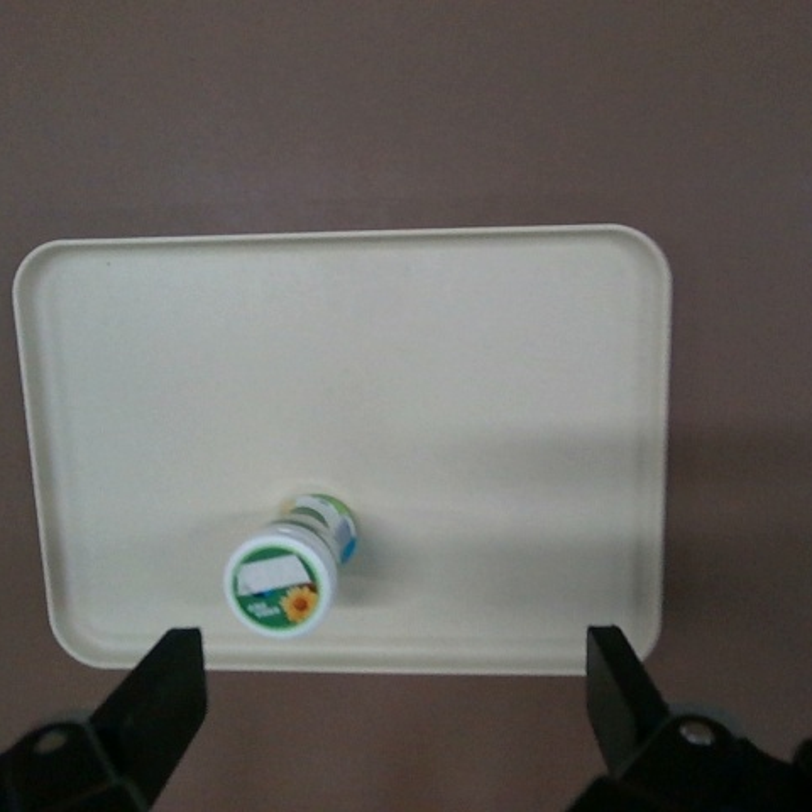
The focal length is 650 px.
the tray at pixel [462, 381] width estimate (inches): 10.7
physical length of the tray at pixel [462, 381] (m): 0.385
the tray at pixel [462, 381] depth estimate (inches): 15.1
